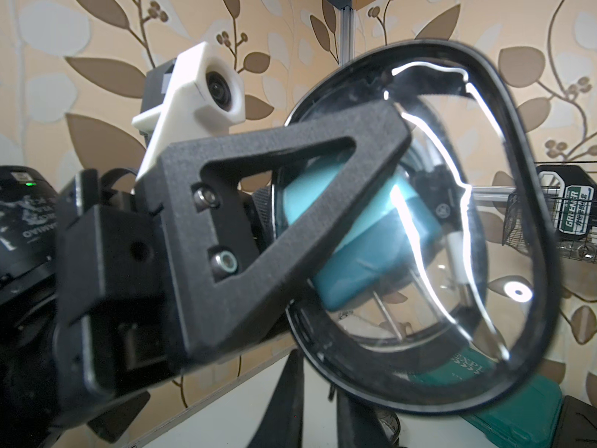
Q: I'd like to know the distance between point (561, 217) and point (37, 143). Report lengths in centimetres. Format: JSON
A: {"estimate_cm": 82.3}
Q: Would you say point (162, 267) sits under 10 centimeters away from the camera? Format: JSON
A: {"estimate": true}
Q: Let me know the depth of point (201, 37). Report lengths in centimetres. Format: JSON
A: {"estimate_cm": 53.4}
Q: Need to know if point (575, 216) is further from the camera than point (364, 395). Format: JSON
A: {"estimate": true}
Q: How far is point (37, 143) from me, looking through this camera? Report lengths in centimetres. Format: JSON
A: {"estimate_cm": 39.9}
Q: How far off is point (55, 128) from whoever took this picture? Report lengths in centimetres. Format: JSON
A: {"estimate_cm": 41.0}
